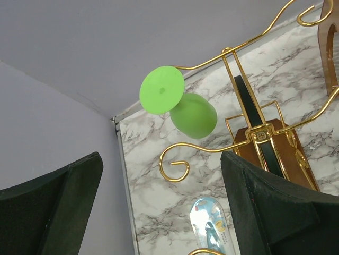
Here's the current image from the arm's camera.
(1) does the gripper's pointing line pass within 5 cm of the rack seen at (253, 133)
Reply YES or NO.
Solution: NO
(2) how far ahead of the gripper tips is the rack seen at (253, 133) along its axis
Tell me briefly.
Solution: 4.7 cm or so.
